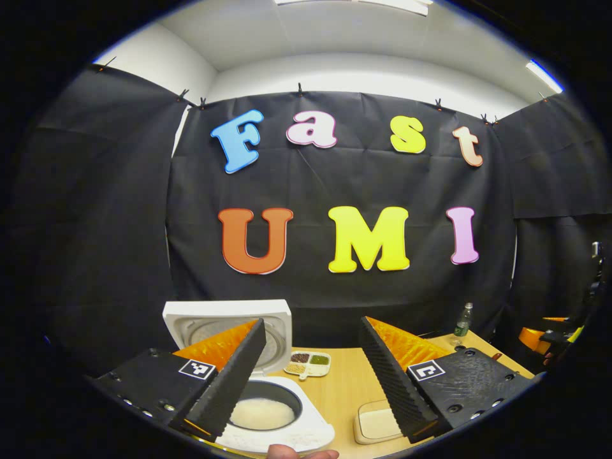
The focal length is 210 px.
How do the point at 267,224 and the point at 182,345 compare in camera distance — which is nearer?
the point at 182,345

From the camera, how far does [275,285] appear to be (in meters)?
0.75

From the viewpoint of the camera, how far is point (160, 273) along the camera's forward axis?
0.66 meters

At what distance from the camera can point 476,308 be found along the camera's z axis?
0.61 metres

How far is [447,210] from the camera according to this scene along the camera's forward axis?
70.3 cm

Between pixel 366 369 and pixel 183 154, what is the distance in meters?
1.22

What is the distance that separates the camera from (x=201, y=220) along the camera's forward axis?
2.495ft

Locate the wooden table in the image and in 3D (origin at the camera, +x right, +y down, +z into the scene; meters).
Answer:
(346, 382), at (0.108, 0.509, 0.428)

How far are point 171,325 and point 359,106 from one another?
108.3 centimetres

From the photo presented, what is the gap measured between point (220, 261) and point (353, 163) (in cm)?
69.1

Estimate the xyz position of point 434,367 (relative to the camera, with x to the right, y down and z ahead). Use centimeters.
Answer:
(5.5, 6.9, 5.6)

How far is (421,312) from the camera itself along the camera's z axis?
0.71 m

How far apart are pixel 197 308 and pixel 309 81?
1.17 meters

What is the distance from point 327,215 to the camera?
76.2 cm

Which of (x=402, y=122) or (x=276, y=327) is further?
(x=402, y=122)

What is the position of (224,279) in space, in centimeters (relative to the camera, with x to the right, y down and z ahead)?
(-33.2, 22.5, 75.1)

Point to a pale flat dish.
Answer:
[375,424]

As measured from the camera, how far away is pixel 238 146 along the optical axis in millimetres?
778
